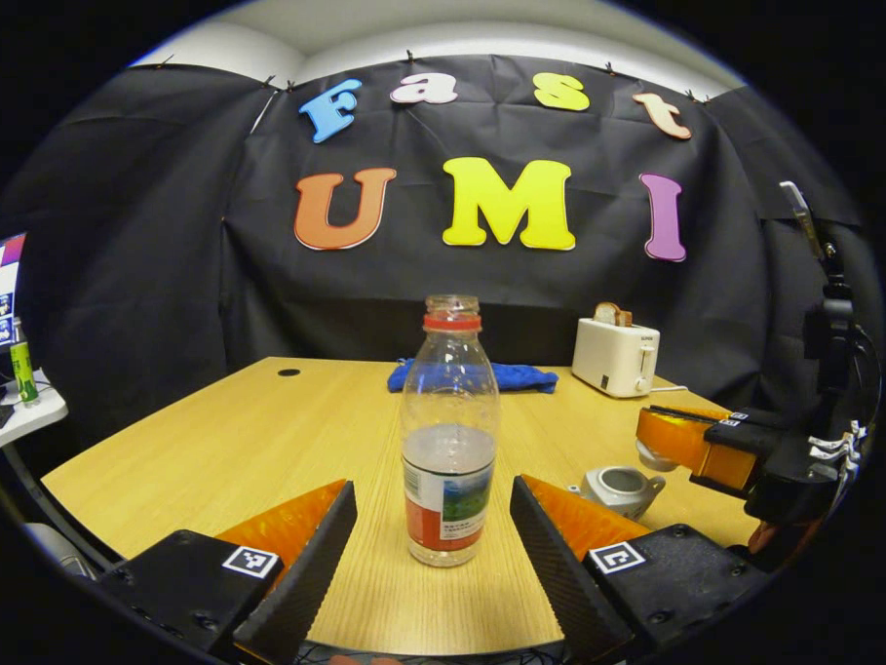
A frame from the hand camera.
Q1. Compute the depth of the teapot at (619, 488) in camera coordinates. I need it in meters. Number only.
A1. 0.199

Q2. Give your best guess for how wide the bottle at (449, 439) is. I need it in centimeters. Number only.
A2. 5.4

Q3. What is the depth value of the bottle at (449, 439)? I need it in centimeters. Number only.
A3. 15.8

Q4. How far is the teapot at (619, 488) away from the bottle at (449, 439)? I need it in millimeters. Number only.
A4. 162

